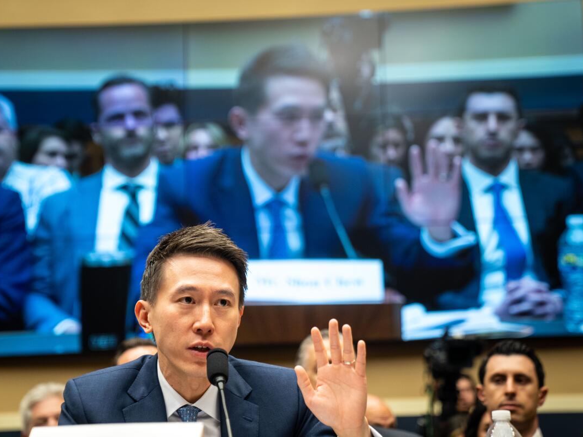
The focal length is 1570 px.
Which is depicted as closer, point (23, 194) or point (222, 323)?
point (222, 323)

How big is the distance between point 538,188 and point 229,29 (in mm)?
2736

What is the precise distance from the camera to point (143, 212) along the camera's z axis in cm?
1194

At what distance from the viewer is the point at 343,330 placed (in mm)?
3410

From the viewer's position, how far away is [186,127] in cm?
1201

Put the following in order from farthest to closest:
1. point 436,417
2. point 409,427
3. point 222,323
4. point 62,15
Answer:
point 62,15, point 409,427, point 436,417, point 222,323

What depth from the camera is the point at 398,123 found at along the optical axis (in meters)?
11.9

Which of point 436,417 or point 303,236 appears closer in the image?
point 436,417

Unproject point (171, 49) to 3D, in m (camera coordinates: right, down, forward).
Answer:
(-0.94, -1.32, 12.35)

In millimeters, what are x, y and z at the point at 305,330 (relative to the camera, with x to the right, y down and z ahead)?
(100, 819, 11476)

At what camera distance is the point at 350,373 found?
350cm

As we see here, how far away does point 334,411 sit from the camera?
3.47 meters

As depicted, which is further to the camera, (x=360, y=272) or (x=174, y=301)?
(x=360, y=272)

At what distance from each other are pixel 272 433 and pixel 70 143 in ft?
28.4

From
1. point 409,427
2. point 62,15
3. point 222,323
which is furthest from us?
point 62,15

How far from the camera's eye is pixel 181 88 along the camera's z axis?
39.9 ft

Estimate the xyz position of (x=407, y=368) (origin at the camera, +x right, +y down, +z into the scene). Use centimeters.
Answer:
(88, 113, 1185)

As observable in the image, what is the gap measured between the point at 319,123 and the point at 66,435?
925 cm

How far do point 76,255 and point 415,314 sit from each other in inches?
101

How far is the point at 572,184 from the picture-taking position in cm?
1172

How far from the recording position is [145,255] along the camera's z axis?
11785 millimetres

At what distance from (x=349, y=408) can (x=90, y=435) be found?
0.81 meters

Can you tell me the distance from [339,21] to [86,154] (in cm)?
221
